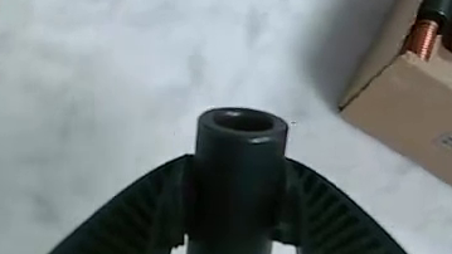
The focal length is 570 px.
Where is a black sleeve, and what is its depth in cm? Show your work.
Location: (233, 206)
Endpoints: (190, 197), (283, 205)
Size in pixels = sqrt((283 - 190)^2 + (205 - 197)^2) = 93 px
Actual size ≈ 2.1 cm
Depth = focal length * actual size / size in pixels = 570 * 2.1 / 93 = 12.9 cm
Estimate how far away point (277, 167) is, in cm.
12.5
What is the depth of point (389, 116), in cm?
21.2
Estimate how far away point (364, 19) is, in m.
0.26
